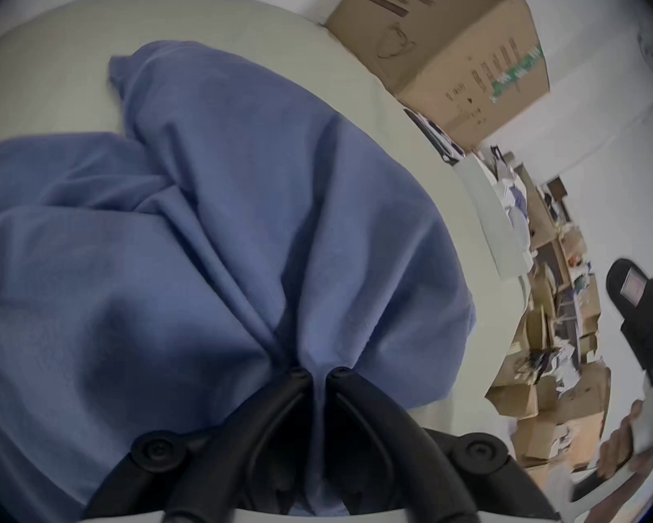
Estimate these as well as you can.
The distance between the lens and pixel column 471, row 85 is 43.7 centimetres.
Comparing pixel column 293, row 80 with pixel column 214, row 268, the nearer to the camera is pixel column 214, row 268.
From the viewpoint of this photo, pixel column 469, row 101 is 50.0 centimetres away.
As the crow flies, pixel column 293, row 80 to pixel column 214, row 268 is 25.5 centimetres.
As the crow flies, pixel column 469, row 101 to pixel column 511, row 245 is 47.2 centimetres.
Compared with pixel column 196, row 238, pixel column 511, row 245 is farther from the lens by 28.0 centimetres.
